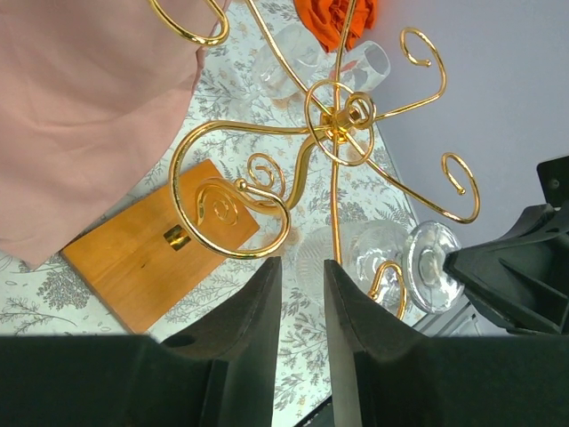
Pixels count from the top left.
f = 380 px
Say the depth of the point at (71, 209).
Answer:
39.3 centimeters.
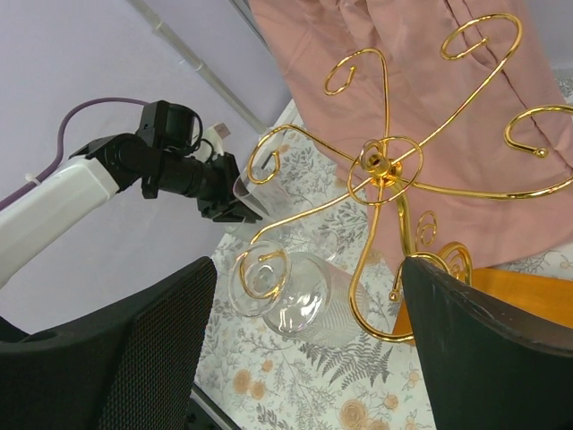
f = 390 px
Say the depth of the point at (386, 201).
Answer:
25.2 centimeters.
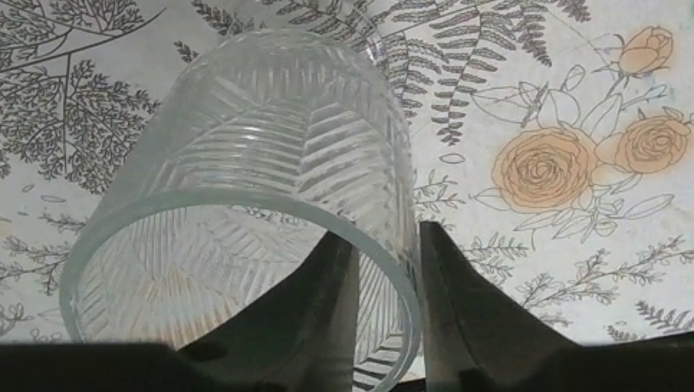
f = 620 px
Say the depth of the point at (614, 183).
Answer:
23.3 centimeters.
